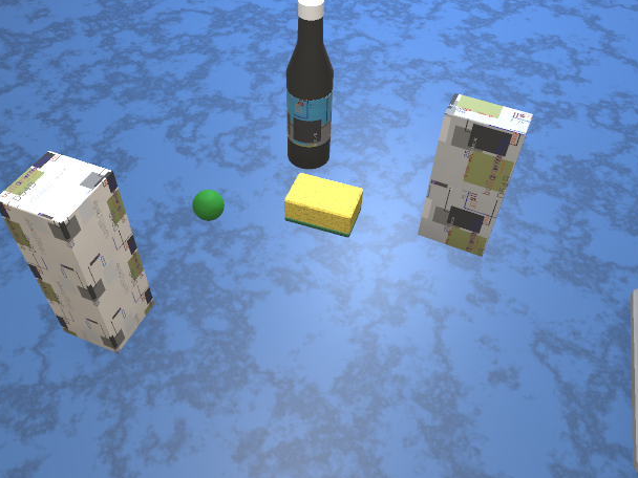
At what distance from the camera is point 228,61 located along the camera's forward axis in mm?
1008

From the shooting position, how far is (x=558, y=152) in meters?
0.87

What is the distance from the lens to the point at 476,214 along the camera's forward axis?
68.6cm

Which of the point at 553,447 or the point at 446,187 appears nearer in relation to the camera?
the point at 553,447

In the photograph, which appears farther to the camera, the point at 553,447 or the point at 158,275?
the point at 158,275

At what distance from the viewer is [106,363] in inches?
24.40

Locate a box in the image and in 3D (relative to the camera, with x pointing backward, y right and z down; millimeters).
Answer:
[79,247], at (-509, -206, 8)

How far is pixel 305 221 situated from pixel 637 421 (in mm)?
419

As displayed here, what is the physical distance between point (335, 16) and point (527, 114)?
615 mm

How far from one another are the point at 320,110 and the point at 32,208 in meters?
0.39

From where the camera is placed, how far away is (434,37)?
3.531 ft

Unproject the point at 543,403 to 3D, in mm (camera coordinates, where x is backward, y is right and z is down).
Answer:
(-602, 227, 166)

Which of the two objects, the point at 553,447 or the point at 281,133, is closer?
the point at 553,447

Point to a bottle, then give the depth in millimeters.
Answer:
(310, 89), 732 millimeters

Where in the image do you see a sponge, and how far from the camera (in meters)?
(323,204), 0.730 meters

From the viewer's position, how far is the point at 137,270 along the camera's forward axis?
614 mm

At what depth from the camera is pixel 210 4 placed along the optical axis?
113.8 cm

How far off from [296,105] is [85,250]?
13.61 inches

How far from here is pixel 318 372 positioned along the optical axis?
61.9 centimetres

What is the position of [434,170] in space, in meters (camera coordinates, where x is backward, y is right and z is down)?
(-0.668, 0.130, -0.077)
